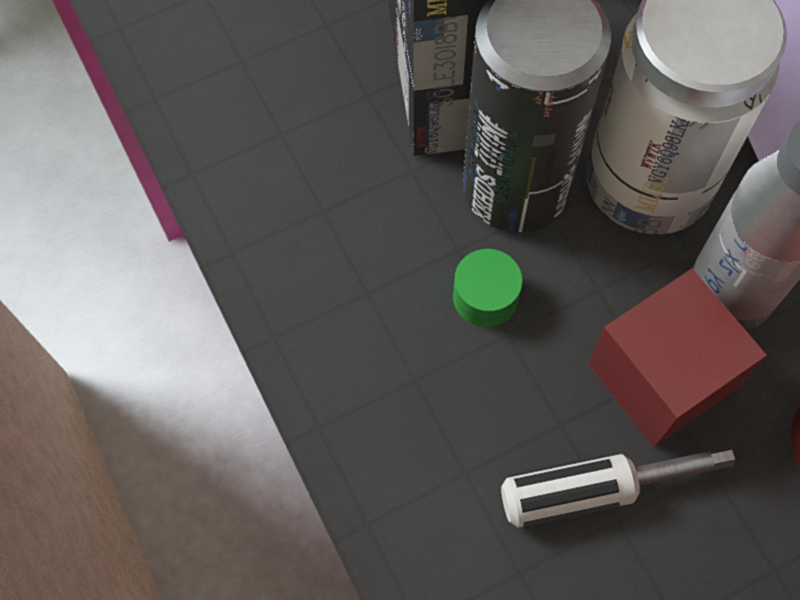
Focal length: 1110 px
- I'd like the distance from the camera to the screwdriver seen at column 594, row 485. A rough figure will do. Reply in plain English.
- 48cm, roughly.
- Say how much deeper point column 258, row 567 sits than point column 388, row 26. A rough figure will do. Reply in plain English.
- By about 69cm.
- How do point column 787, row 0 and the block seen at column 674, row 357 compare, which is closer to the camera? Reply in plain English.
- Should be the block seen at column 674, row 357.
- Need to know the nearer one: point column 394, row 22 or point column 696, row 183. Reply in plain English.
- Going with point column 696, row 183.
- Looking at this photo, what's the depth of the can seen at column 531, row 107? A rough figure will do. Reply in plain English.
- About 44cm from the camera.
- How much distance separates the camera from the jar seen at column 681, row 107? A rough figure will do. Reply in plain English.
- It's roughly 44cm from the lens.
